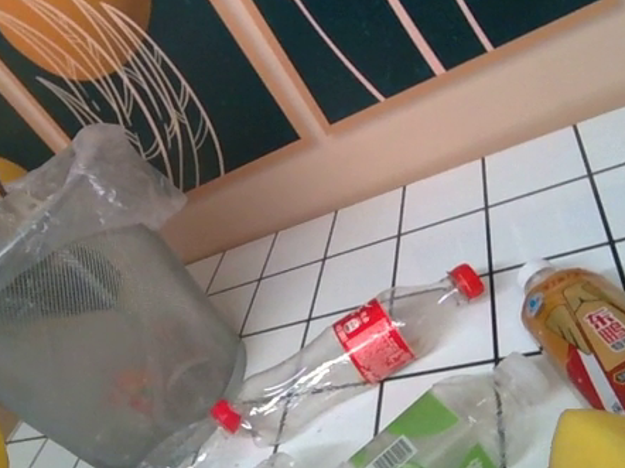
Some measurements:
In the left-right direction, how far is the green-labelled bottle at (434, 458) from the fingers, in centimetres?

right 10.4

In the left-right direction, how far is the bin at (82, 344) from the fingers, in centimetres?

left 16.1

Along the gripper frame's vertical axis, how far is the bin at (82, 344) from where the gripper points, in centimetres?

down 22.9

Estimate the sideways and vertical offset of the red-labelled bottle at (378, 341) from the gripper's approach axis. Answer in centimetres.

right 9.0, down 20.9

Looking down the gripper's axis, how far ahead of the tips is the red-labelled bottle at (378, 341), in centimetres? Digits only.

30.4

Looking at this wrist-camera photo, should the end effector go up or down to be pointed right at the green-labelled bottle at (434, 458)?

down

